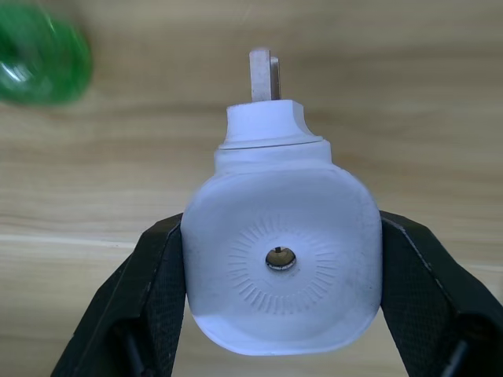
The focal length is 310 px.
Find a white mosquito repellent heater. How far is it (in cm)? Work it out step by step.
Location: (280, 263)
Opposite edges: (273, 57), (286, 354)
Span in the image = sqrt((286 - 273)^2 + (354 - 57)^2) = 297 px
Real span: about 8.8 cm
Depth = focal length * real span / span in the image = 310 * 8.8 / 297 = 9.2 cm
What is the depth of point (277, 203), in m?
0.083
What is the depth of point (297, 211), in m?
0.083
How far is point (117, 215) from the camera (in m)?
0.179
